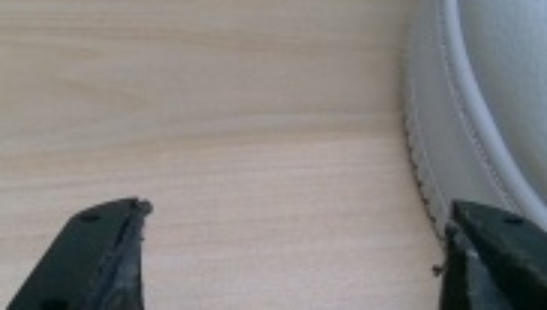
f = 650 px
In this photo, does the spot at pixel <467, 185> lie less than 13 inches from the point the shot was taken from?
yes
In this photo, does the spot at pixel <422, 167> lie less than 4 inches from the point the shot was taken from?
no
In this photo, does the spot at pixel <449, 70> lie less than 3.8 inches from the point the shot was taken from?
no
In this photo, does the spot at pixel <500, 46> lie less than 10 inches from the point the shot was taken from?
yes
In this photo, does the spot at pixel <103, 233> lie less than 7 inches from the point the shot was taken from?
yes
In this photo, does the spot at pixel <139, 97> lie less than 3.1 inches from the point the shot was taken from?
no
